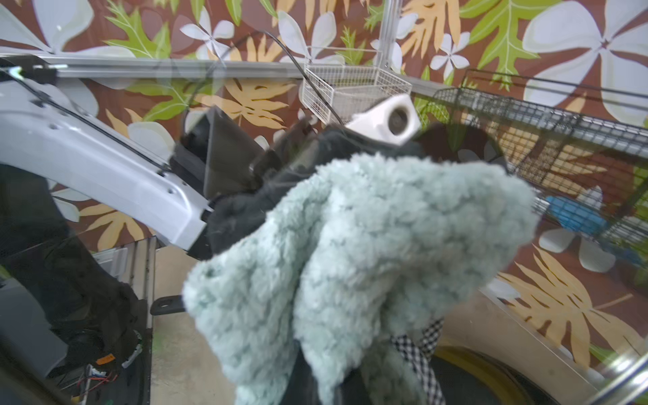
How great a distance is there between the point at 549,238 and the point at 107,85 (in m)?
0.931

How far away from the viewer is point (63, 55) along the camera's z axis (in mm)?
388

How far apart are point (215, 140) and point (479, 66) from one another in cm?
59.3

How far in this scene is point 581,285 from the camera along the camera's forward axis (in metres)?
0.443

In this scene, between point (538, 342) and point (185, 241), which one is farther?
point (538, 342)

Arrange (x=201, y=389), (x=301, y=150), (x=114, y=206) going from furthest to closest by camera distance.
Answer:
1. (x=201, y=389)
2. (x=114, y=206)
3. (x=301, y=150)

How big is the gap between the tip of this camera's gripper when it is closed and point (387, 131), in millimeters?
155

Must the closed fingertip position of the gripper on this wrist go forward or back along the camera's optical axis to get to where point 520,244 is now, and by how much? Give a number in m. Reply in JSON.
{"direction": "back", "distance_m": 0.025}

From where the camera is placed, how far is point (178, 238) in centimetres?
23.3

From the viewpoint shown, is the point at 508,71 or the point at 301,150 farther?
the point at 508,71

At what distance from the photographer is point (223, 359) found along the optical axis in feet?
0.205

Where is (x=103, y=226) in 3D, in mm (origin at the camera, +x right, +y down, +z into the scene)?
(-544, 57, 562)

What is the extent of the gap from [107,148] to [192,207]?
8.1 cm

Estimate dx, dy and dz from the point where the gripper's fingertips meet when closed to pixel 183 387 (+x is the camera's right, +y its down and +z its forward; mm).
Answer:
(-235, 242, 288)

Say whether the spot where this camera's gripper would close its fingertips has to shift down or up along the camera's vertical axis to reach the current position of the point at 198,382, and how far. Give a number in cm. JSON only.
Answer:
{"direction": "down", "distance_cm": 23.8}

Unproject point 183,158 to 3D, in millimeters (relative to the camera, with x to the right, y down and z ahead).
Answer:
(-122, -35, 199)

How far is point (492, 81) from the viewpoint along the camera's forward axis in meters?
0.493

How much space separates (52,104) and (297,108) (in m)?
0.539

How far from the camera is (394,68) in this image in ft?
2.335

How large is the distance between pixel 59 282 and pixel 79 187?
15.9 centimetres

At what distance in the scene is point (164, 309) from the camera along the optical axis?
37.7 centimetres

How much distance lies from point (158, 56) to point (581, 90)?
2.566 ft

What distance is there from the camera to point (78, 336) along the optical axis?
312 millimetres

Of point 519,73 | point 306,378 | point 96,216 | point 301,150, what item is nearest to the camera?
point 306,378

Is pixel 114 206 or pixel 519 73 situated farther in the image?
pixel 519 73

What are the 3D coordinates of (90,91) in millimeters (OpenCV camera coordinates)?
(-442, -196, 431)

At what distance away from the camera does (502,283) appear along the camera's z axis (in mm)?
571
